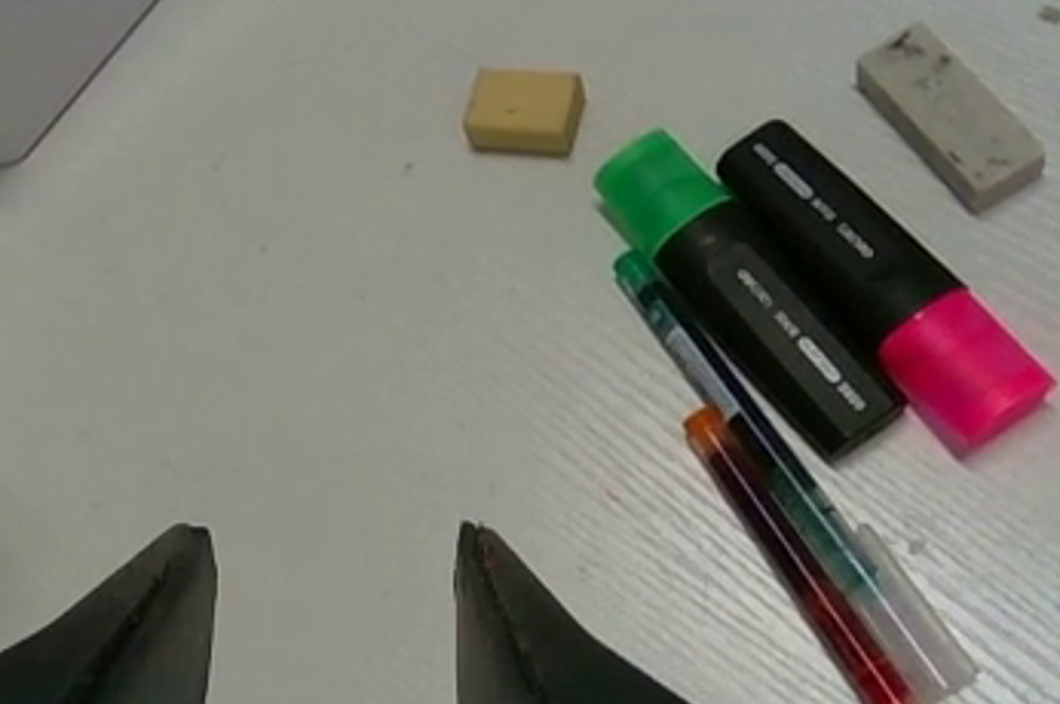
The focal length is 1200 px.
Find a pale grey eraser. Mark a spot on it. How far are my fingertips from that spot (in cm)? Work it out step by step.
Where the fingertips would meet: at (332, 555), depth ~ 14.9 cm
Pale grey eraser: at (923, 90), depth ~ 32.2 cm
Forward = object depth - fingertip depth = 32.2 - 14.9 = 17.3 cm
Right of the fingertips ~ 15.2 cm
Down from the fingertips ~ -10.6 cm
Straight-line distance = sqrt(forward**2 + right**2 + down**2) = sqrt(17.3**2 + 15.2**2 + (-10.6)**2) = 25.4 cm
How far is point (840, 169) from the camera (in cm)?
33.3
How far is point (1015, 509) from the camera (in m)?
0.29
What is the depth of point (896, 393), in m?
0.30
